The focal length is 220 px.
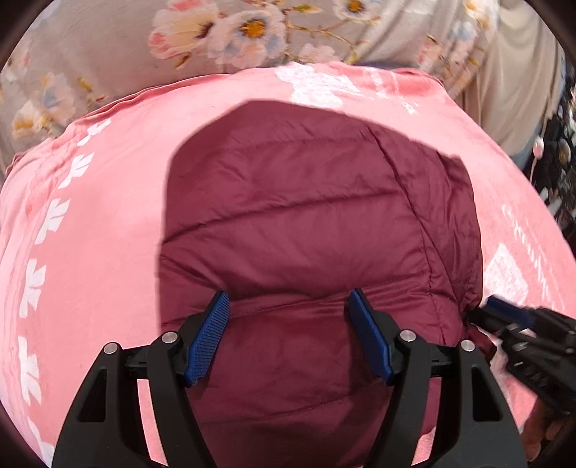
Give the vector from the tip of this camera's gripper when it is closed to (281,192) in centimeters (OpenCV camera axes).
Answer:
(-0.4, -6.0, 0.4)

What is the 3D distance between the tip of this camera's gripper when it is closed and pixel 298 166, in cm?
8.0

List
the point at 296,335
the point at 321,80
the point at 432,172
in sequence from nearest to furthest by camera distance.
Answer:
the point at 296,335
the point at 432,172
the point at 321,80

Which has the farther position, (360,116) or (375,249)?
(360,116)

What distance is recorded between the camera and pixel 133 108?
407 mm

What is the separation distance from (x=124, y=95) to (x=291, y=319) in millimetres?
677

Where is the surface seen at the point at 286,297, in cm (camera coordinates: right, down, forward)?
(-0.1, 3.6, 12.0)

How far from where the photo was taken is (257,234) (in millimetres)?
124

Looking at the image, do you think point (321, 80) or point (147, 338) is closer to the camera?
point (147, 338)

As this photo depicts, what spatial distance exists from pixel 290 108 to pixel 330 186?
85 millimetres

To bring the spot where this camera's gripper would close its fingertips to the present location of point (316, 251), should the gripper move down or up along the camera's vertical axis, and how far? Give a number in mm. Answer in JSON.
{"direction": "up", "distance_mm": 25}

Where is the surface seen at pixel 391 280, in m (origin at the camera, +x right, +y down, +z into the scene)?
(0.062, 0.028, 0.120)

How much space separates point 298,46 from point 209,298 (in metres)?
0.674

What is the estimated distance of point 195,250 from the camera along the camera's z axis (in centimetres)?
12.4

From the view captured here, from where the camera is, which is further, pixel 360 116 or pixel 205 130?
pixel 360 116

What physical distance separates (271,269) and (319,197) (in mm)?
53

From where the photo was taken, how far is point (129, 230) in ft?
0.739

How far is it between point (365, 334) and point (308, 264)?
49 mm

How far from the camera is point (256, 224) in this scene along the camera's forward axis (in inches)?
4.98

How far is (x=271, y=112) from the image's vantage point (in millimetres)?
163

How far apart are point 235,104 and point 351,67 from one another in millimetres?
389

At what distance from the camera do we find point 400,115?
0.389m

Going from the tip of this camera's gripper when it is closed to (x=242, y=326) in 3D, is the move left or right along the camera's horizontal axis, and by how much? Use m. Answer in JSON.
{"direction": "left", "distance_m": 0.025}

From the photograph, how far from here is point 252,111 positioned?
0.165 m

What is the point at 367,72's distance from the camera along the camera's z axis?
48.8 centimetres

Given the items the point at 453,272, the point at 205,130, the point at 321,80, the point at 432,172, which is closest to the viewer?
the point at 453,272

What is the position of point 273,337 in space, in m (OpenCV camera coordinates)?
(-0.008, 0.054, 0.106)
